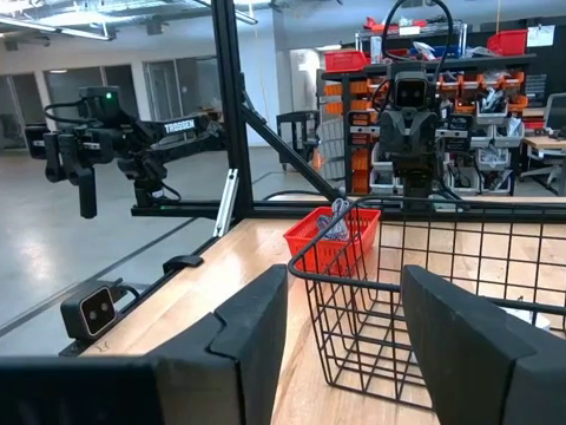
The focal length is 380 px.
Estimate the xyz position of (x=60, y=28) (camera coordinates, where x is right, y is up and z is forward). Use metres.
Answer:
(-2.801, 2.318, 4.970)

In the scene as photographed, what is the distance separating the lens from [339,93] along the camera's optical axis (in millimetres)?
2695

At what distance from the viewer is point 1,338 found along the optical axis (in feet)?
6.609

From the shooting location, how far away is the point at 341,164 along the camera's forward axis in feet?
9.332

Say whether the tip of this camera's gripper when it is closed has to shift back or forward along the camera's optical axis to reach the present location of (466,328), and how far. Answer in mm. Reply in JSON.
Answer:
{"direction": "back", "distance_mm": 40}

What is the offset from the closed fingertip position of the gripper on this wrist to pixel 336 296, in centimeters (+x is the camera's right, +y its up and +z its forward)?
(5.1, -8.9, 37.6)

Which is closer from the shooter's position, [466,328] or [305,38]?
[466,328]

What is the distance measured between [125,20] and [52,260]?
11.532 ft

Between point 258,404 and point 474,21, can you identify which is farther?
point 474,21

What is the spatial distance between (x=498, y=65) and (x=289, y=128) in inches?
133.59

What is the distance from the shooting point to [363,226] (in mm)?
621

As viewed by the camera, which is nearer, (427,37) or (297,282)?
(297,282)

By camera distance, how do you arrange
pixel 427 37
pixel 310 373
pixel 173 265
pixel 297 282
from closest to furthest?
pixel 310 373
pixel 297 282
pixel 173 265
pixel 427 37

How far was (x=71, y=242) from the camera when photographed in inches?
129.70

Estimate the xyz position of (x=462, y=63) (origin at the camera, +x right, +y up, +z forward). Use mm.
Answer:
(975, 810, 2000)

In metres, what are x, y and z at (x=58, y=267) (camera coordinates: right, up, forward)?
(-1.613, -0.394, 2.836)

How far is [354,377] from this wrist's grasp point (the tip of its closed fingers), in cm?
27.3

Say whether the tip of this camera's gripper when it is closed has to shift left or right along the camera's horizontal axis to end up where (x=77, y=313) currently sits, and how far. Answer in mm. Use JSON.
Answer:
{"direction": "left", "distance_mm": 235}

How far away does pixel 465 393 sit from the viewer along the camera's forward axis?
6.9 cm

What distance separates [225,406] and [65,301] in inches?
17.05

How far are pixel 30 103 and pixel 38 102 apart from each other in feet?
0.351

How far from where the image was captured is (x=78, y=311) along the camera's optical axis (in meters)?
0.415

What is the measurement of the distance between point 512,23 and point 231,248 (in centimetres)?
467.8

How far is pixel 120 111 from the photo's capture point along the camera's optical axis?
0.820 metres

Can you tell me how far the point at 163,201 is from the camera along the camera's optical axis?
894mm

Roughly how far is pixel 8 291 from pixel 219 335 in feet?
10.006

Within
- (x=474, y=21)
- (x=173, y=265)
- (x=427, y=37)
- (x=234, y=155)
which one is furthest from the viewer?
(x=474, y=21)
